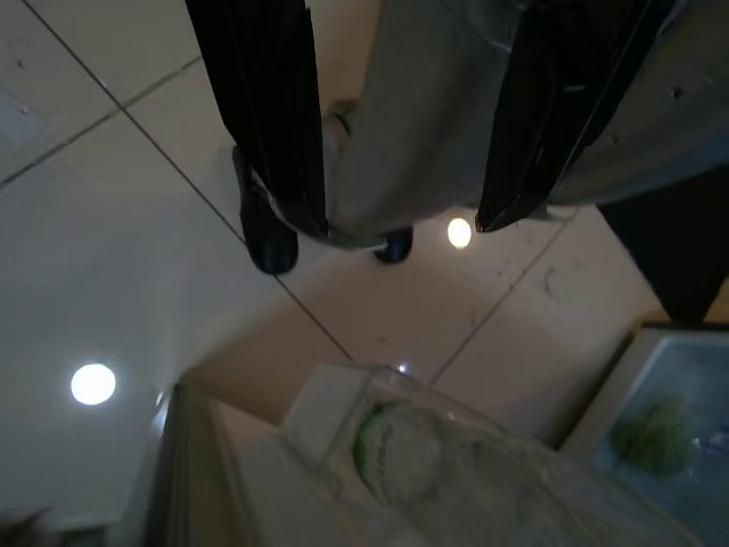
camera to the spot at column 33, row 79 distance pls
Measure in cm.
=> 51 centimetres
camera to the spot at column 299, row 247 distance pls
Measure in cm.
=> 62 centimetres
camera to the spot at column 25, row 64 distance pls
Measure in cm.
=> 50 centimetres
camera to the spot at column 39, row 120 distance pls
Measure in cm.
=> 51 centimetres
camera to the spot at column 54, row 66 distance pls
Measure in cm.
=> 51 centimetres
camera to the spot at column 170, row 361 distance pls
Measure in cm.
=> 56 centimetres
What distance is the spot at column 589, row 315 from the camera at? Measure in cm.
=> 87 centimetres
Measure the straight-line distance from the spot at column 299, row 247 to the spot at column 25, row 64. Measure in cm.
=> 37 centimetres
